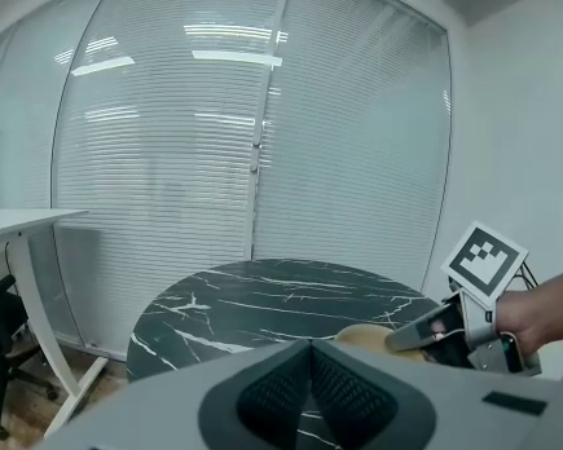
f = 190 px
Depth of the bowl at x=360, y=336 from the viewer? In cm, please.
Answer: ~22.5 cm
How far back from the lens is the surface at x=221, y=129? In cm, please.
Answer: ~78.8 cm
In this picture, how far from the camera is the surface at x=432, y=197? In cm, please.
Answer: ~93.5 cm
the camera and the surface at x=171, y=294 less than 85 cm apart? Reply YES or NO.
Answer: YES
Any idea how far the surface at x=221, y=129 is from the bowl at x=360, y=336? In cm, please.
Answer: ~87.0 cm
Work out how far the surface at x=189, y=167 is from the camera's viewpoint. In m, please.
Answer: ~0.798 m
